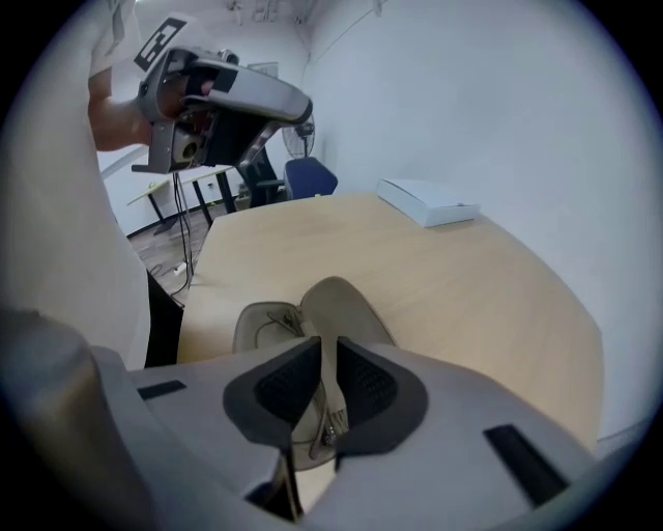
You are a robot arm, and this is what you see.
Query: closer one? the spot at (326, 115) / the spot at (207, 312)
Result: The spot at (207, 312) is closer.
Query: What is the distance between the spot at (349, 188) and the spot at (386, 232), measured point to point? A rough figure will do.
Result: It's about 55 in.
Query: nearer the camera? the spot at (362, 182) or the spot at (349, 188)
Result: The spot at (362, 182) sits closer.
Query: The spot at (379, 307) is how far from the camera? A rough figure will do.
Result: Roughly 8 in.
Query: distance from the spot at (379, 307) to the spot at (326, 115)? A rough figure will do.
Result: Best guess: 91 in.
